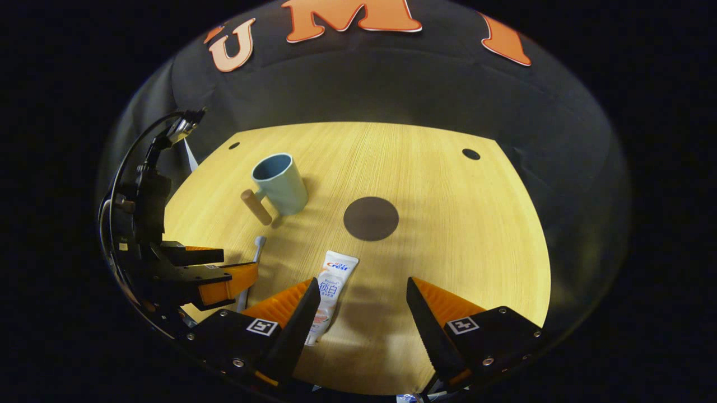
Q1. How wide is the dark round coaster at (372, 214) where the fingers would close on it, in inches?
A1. About 3.3 inches, judging by the image.

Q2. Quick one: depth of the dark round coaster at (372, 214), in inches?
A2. Depth: 10.9 inches.

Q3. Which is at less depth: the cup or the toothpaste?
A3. Closer: the toothpaste

